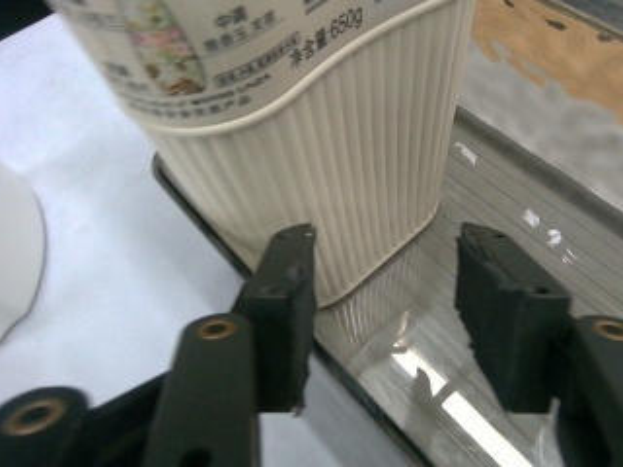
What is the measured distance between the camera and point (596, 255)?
17.7 centimetres

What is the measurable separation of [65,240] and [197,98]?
0.184 metres

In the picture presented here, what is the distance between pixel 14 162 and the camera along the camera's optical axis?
0.856ft

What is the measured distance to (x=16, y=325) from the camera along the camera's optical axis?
0.208m

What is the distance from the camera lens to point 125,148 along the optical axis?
253 mm

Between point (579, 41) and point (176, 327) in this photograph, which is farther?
point (176, 327)

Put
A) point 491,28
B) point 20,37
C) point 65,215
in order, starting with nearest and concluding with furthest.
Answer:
point 491,28
point 65,215
point 20,37

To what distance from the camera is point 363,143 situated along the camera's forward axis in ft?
0.391

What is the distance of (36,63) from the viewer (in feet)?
0.998

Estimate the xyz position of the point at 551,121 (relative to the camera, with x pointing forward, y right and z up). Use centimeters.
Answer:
(18.7, 11.2, 5.2)

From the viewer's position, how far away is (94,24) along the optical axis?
68 mm

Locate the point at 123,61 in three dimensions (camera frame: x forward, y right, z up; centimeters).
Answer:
(7.4, -3.1, 2.9)

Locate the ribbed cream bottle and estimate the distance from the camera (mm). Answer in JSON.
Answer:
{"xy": [347, 154], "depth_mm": 117}

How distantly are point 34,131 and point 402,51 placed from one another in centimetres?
25.4

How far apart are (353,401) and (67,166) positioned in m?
0.207

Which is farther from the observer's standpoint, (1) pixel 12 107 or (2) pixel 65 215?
(1) pixel 12 107

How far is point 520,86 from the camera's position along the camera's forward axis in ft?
0.624

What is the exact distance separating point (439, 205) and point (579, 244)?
65 millimetres
